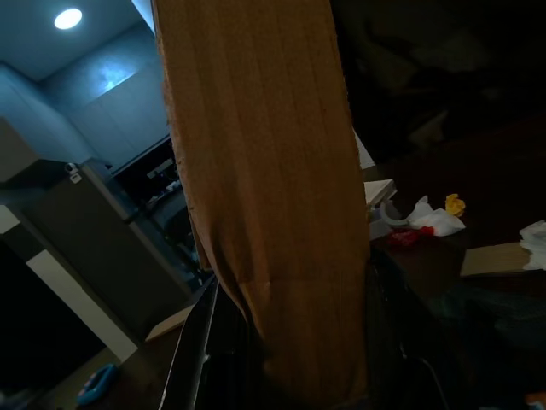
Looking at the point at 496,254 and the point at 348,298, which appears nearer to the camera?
the point at 348,298

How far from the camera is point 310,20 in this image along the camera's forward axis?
7.9cm

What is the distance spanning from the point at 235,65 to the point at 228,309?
0.173 ft

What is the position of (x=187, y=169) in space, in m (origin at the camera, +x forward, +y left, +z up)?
(0.072, 0.018, 0.006)

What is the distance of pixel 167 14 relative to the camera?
0.074 m

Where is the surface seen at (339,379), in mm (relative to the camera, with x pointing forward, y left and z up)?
(84, -16, -44)

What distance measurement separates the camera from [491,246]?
0.322 m

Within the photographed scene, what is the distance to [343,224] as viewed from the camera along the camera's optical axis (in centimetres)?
8.1

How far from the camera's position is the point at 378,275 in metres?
0.080

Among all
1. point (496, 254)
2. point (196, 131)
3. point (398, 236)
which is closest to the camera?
point (196, 131)

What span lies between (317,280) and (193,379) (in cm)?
3.4

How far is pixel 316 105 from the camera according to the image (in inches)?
3.09

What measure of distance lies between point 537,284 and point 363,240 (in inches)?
10.08

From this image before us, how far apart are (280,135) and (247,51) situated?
2.0 cm

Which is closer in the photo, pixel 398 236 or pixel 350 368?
pixel 350 368

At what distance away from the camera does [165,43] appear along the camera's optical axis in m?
0.074

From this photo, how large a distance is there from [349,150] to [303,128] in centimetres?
1.2

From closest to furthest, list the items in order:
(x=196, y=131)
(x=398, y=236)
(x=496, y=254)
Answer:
(x=196, y=131), (x=496, y=254), (x=398, y=236)

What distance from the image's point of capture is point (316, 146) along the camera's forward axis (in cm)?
7.8

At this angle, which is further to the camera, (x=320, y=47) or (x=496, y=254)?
(x=496, y=254)

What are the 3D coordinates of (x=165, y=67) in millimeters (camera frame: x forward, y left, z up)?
(74, 23, 29)

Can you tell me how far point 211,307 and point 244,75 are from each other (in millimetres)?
51

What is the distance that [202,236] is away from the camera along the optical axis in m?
0.074
